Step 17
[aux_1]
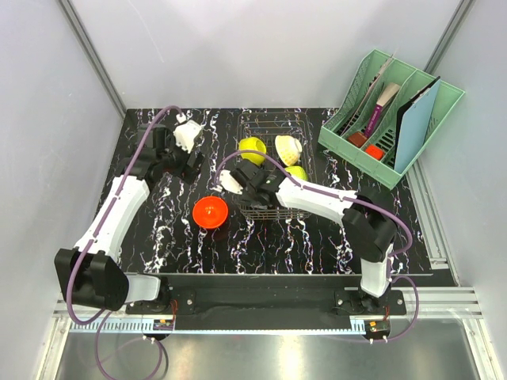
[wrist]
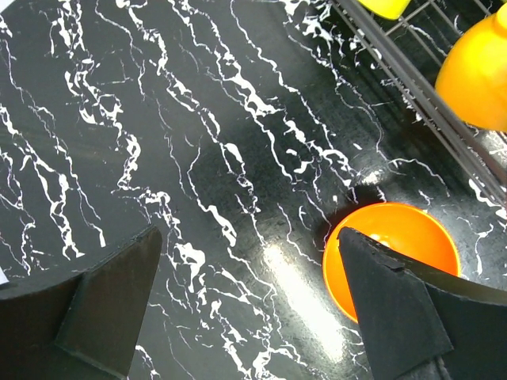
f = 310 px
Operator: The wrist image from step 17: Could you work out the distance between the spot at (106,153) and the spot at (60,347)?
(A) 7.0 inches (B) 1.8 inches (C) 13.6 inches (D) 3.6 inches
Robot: (C)
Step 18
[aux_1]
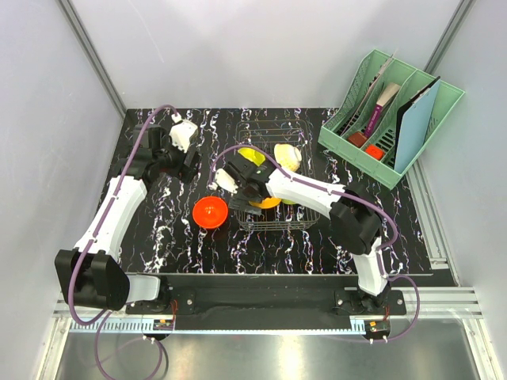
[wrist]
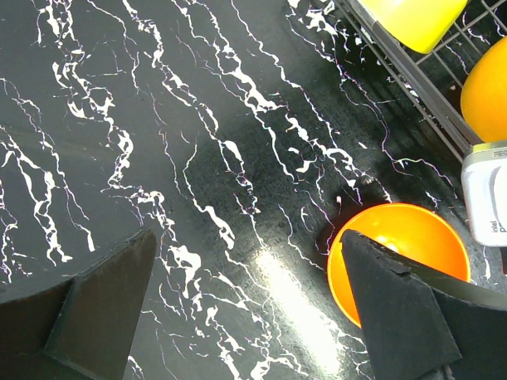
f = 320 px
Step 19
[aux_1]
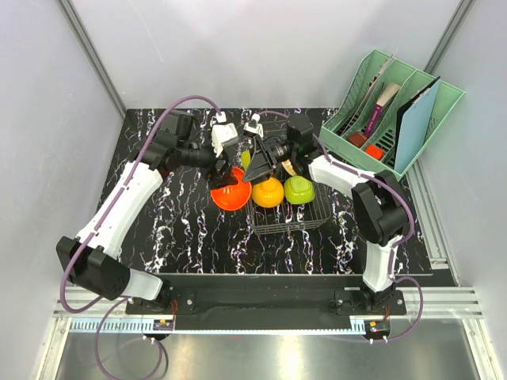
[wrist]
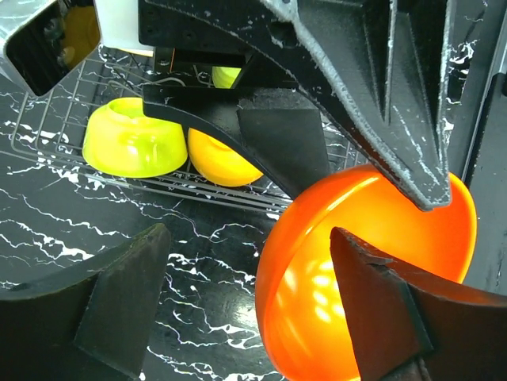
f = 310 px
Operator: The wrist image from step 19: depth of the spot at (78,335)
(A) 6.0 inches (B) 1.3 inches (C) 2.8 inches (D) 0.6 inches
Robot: (C)
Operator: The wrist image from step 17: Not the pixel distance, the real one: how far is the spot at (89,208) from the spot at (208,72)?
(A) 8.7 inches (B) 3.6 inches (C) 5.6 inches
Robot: (A)
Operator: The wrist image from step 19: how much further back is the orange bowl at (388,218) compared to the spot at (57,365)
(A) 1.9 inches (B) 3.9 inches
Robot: (B)
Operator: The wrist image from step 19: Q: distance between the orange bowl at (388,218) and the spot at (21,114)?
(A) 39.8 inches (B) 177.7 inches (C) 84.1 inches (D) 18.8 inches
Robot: (D)
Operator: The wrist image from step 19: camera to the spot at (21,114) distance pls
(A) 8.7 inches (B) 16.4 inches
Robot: (B)
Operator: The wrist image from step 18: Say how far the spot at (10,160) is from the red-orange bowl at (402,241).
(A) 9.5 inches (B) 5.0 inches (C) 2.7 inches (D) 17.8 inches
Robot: (D)
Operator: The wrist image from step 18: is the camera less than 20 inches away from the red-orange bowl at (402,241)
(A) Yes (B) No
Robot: (A)
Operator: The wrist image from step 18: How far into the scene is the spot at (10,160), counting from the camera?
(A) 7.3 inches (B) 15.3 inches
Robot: (B)
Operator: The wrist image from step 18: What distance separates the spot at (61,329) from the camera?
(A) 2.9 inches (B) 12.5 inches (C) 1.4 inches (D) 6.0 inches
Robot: (A)
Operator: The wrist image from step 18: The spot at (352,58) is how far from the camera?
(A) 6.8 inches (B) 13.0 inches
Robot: (B)
